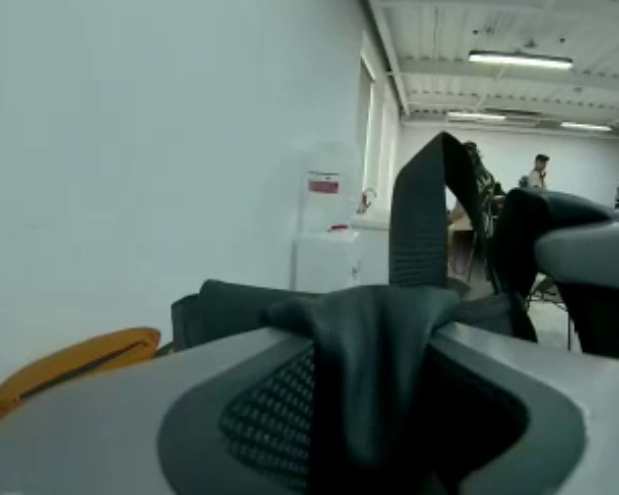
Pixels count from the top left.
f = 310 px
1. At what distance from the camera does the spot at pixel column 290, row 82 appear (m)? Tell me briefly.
That's 1.35 m.
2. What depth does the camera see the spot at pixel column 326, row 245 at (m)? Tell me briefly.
Close to 1.54 m.
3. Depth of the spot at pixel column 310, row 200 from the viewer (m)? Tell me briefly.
It's roughly 1.58 m from the lens.
